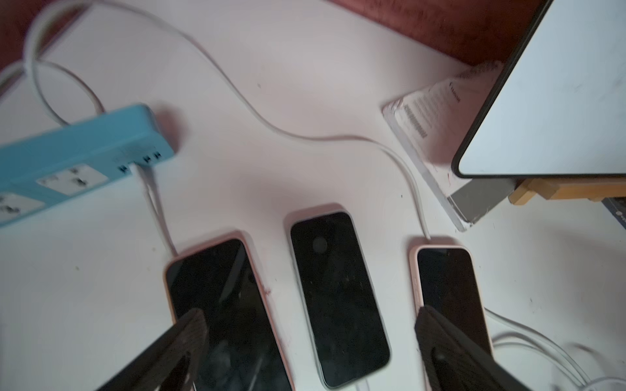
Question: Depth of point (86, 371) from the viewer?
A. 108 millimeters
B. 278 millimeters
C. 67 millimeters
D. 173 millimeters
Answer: D

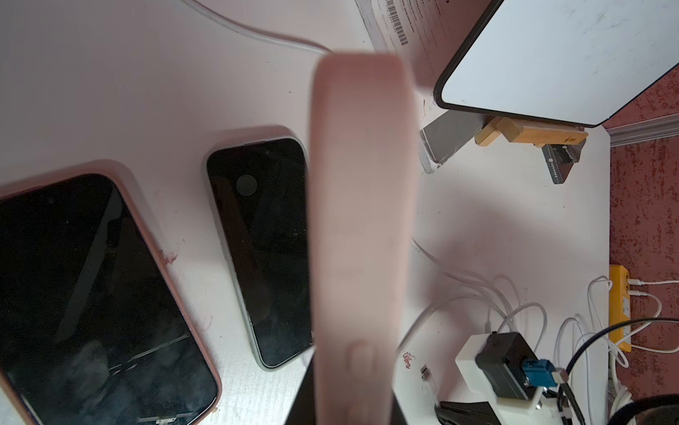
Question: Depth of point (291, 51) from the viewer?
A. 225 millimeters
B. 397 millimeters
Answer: A

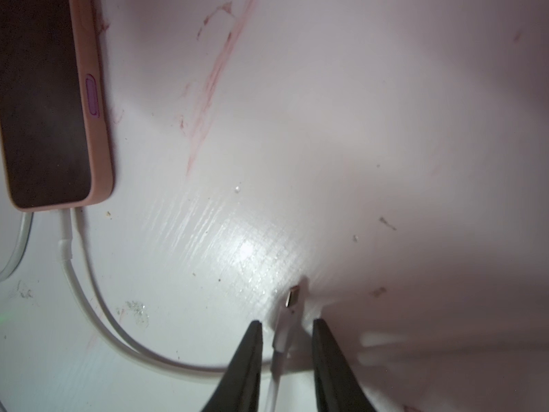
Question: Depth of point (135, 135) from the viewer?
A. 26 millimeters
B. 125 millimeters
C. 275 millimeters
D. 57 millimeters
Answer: B

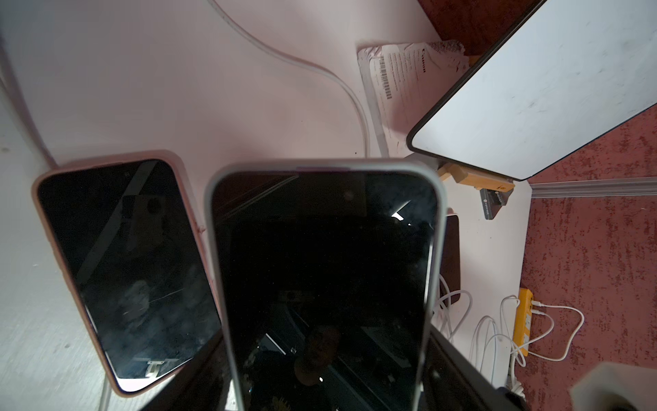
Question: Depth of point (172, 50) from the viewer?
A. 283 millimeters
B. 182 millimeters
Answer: B

